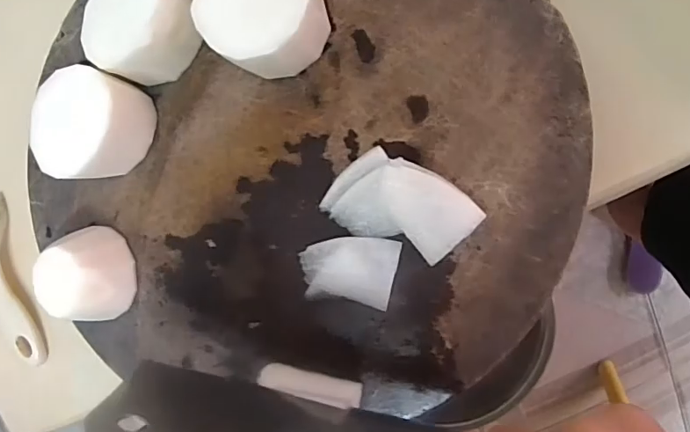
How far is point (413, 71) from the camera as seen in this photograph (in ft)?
0.808

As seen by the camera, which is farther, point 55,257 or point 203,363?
point 203,363

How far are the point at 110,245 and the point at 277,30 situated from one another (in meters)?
0.141

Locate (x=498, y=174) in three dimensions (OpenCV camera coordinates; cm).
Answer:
(7.0, -1.9, 23.9)

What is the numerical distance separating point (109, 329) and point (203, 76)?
0.150 metres

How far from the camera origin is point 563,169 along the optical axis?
23.2 cm

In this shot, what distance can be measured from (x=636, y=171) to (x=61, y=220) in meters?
0.326

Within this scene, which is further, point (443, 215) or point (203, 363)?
point (203, 363)

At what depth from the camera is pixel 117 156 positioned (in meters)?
0.253

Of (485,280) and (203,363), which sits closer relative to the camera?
(485,280)

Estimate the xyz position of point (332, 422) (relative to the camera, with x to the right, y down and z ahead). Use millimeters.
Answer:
(-6, 90, 225)

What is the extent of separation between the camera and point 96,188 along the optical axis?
0.920ft

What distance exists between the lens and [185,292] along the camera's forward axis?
27.3cm

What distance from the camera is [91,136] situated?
0.233 m

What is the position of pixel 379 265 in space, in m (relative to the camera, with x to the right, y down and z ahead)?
(0.016, 0.022, 0.246)

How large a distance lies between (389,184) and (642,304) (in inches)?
24.93

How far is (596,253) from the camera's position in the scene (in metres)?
0.699

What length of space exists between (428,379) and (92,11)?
9.74 inches

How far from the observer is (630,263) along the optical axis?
2.281 feet

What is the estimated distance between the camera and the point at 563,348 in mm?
720

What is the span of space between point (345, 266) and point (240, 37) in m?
0.114
